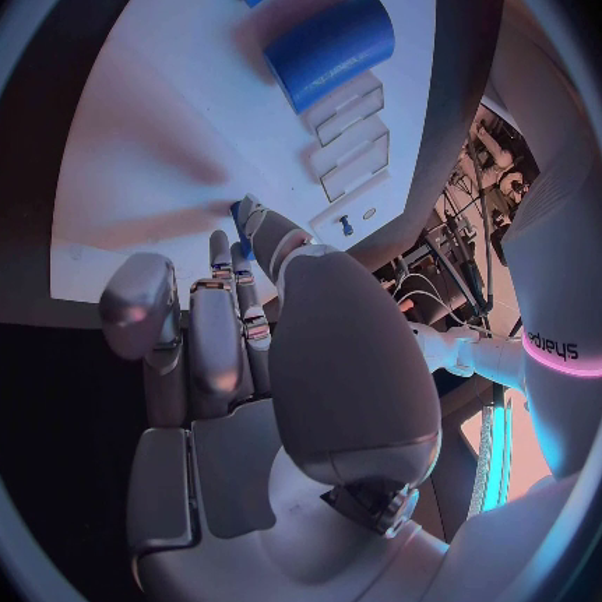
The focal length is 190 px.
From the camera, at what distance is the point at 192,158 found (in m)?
0.09

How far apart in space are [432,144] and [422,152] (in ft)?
0.06

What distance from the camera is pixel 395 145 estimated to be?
16.1cm

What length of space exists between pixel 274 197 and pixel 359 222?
159 mm

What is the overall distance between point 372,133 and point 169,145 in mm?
143

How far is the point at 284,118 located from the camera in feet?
0.33

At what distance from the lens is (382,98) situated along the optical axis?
3.82 inches

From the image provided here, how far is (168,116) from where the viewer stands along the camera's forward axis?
6.6cm

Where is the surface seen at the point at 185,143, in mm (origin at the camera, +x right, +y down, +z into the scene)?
(-68, -75, 84)

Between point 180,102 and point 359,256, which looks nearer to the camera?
point 180,102

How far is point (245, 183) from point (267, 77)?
0.07 m

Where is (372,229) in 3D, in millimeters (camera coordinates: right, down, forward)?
(132, -103, 326)

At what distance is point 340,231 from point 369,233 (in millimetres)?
103

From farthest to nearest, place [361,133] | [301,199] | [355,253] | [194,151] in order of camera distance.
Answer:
[355,253] > [301,199] > [361,133] > [194,151]

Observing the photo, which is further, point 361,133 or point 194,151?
point 361,133

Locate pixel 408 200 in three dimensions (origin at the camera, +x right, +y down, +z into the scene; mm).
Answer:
(197, -142, 295)

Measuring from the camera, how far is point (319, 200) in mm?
196

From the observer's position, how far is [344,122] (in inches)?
4.29

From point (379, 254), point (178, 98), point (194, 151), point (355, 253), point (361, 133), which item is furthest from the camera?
point (379, 254)

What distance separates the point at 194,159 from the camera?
0.10 m

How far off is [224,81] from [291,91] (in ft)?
0.13

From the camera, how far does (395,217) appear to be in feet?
1.08

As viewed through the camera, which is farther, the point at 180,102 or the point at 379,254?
the point at 379,254
